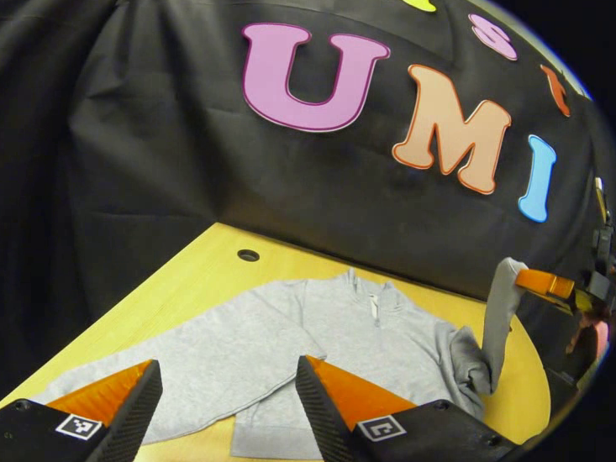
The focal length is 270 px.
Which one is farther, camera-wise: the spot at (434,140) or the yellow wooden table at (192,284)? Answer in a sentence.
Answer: As for the spot at (434,140) and the yellow wooden table at (192,284), the farther away is the spot at (434,140).
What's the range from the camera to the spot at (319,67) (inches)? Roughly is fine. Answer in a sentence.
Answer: The depth of the spot at (319,67) is 20 in.
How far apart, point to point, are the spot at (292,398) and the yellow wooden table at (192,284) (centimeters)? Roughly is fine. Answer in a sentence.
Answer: The spot at (292,398) and the yellow wooden table at (192,284) sit about 29 cm from each other.
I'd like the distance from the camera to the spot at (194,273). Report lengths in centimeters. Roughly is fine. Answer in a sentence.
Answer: The camera is separated from the spot at (194,273) by 48 cm.
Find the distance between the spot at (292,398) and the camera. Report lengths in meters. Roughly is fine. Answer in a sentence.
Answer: The distance between the lens and the spot at (292,398) is 0.28 m.
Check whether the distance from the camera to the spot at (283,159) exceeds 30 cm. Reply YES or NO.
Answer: YES
